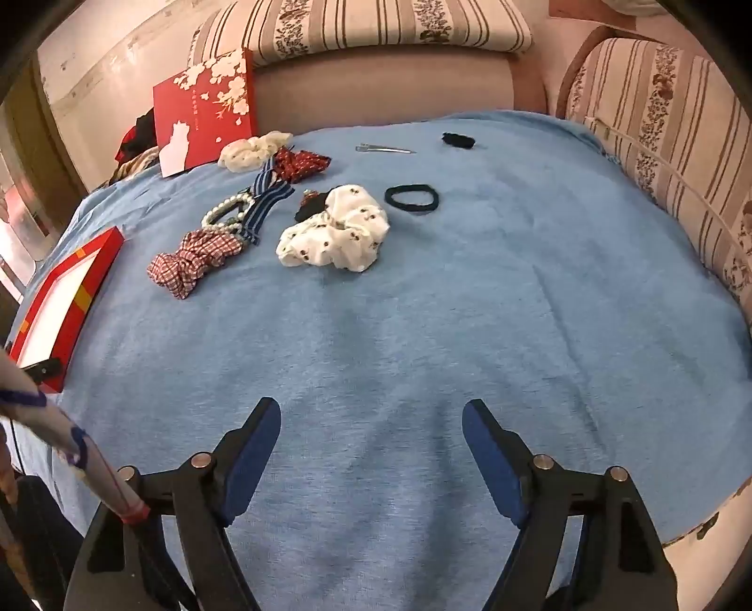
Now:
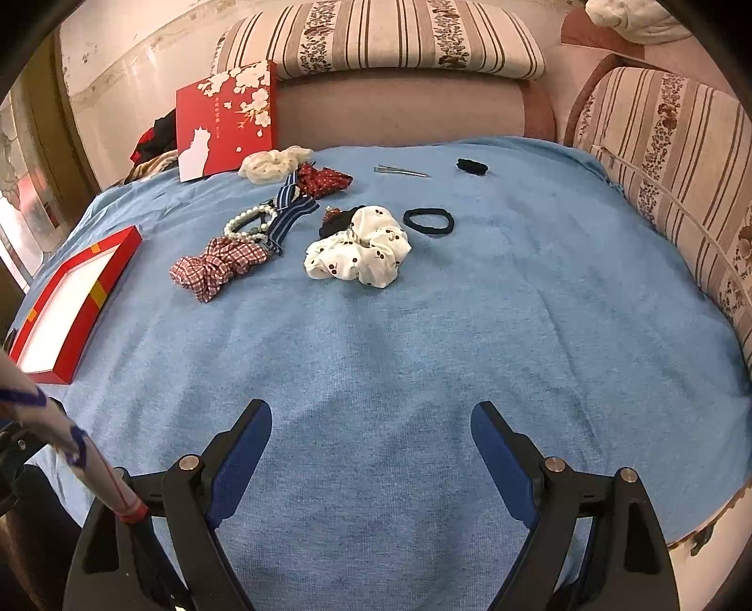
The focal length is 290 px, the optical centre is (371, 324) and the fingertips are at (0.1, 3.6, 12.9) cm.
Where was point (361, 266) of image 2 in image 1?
[333, 250]
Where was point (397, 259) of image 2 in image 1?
[375, 240]
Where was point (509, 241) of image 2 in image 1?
[499, 216]
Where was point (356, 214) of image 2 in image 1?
[329, 195]
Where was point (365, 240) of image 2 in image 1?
[341, 222]
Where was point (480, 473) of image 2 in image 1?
[468, 474]
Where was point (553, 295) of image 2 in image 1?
[549, 273]
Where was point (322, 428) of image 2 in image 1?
[293, 428]
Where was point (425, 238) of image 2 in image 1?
[407, 216]
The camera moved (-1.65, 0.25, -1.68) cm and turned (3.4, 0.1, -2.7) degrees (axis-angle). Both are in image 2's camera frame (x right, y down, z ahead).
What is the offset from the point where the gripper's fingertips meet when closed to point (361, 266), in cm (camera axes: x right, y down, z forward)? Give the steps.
In image 1: (333, 250)
Lens distortion: small
Corrected for the turn = (333, 250) rotated by (-3.4, -0.1, 2.7) degrees = (336, 266)
Parallax in x = 336 - 361 = -25 px
Pixels from centre = 336 - 371 = -35 px
Depth = (focal length · move right - pixels from centre · move ahead) / parallax = (290 · (-1.65) - (-35) · (-1.68)) / (-25) = (-478.5 - 58.8) / (-25) = -537.3 / (-25) = 21.5 cm
Right of the camera = (x - centre x) · depth / focal length = (361 - 371) · 21.5 / 290 = -0.7 cm
Down from the camera = (y - centre y) · depth / focal length = (266 - 324) · 21.5 / 290 = -4.3 cm
From the fingertips = (right, down, depth) - fingertips = (-0.7, -4.3, 21.5) - (0.1, 3.6, 12.9) = (-0.8, -7.9, 8.6) cm
Is that point where the fingertips would close? no
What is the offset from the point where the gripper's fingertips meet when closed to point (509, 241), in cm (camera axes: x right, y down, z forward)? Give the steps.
In image 1: (499, 216)
Lens distortion: too large to triangulate
Depth ≈ 26.7 cm
Right of the camera ≈ 14.3 cm
Down from the camera ≈ -8.6 cm
From the fingertips = (right, down, depth) - fingertips = (14.3, -8.6, 26.7) - (0.1, 3.6, 12.9) = (14.2, -12.2, 13.8) cm
Is that point where the fingertips would close? no
